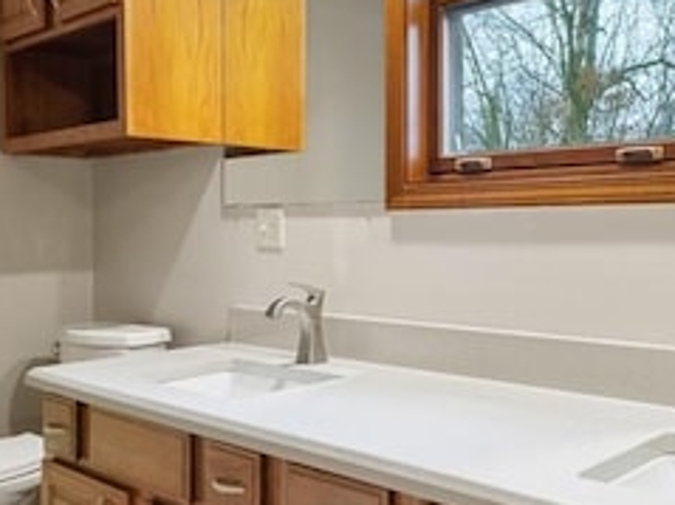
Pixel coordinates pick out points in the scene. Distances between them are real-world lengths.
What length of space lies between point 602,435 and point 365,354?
0.80m

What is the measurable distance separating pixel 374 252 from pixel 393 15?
1.92 feet

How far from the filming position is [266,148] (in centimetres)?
239

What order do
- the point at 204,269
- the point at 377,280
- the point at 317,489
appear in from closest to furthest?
the point at 317,489
the point at 377,280
the point at 204,269

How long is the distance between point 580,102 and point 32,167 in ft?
6.99

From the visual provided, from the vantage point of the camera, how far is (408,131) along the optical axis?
1897mm

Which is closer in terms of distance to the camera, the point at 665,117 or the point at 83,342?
the point at 665,117

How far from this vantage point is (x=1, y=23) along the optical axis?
291cm

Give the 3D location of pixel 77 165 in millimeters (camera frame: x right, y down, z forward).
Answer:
(-934, -333, 3156)

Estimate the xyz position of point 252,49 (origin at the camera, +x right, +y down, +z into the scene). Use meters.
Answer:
(-0.23, -0.61, 2.40)

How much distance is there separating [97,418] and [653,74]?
4.68ft

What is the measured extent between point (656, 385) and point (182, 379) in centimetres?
116

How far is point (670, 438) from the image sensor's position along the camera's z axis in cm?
122

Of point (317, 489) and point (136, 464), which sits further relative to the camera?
point (136, 464)

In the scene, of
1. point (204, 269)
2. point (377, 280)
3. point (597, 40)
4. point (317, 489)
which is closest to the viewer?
point (317, 489)

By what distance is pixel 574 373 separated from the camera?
5.03 ft

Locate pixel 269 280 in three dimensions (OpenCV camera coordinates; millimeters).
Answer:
(-171, 77, 2305)

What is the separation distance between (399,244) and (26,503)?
1.35 metres

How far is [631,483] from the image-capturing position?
1126 mm

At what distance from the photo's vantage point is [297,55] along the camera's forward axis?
230cm

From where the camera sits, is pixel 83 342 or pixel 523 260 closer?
pixel 523 260

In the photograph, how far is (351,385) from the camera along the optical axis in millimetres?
1743

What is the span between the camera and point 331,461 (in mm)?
1268
